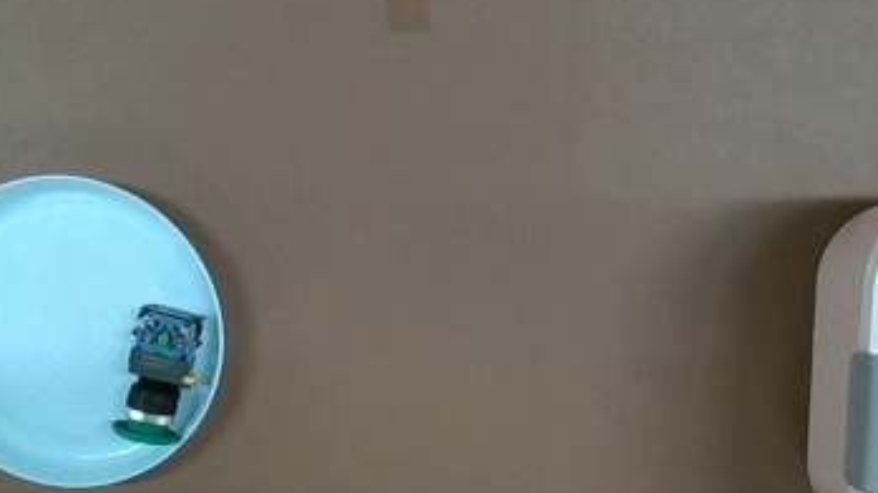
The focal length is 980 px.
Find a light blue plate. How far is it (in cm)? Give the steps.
Location: (36, 277)
Endpoints: (65, 177), (65, 486)
Size in the image = 486 − 177 = 309 px
True size ≈ 18.5 cm
Depth = focal length × true size / size in the image = 980 × 18.5 / 309 = 58.7 cm
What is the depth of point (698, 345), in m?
0.588
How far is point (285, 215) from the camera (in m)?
0.576
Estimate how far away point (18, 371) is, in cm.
59.3
